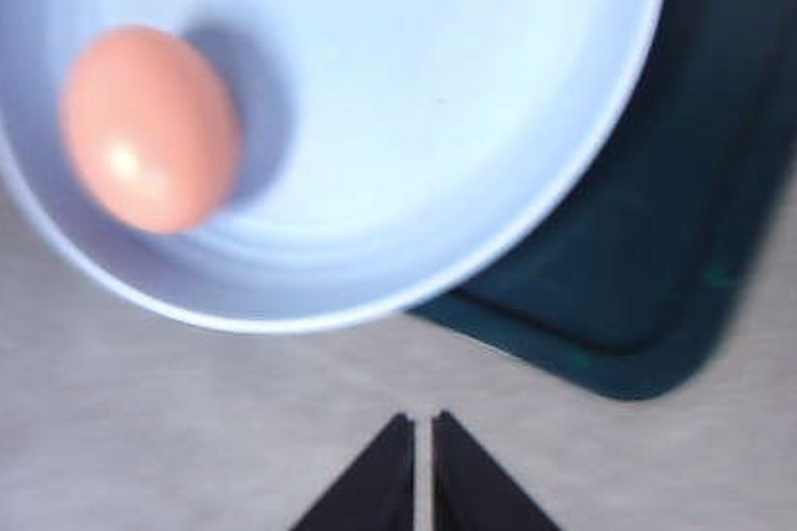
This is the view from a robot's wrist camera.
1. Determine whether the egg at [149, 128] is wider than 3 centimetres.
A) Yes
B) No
A
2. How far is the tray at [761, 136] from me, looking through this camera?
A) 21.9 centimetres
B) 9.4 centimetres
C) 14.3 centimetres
A
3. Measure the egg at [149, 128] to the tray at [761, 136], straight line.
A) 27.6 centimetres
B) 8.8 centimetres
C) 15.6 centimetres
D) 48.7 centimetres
C
